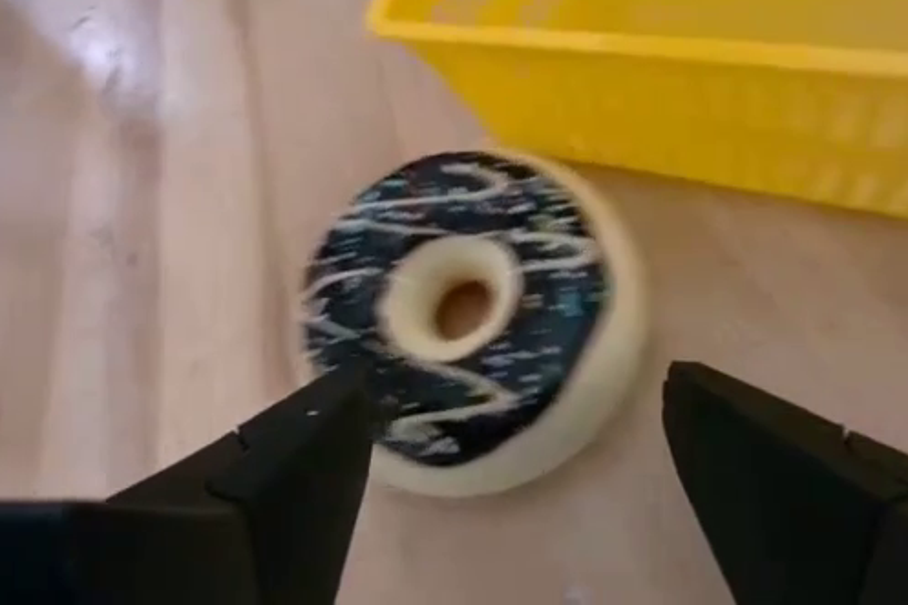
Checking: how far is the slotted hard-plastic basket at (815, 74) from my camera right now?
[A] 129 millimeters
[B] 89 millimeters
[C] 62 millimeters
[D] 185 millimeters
B
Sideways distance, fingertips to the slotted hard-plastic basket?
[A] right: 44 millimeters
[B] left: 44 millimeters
A
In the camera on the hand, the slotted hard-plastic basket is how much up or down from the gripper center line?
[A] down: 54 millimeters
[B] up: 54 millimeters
B
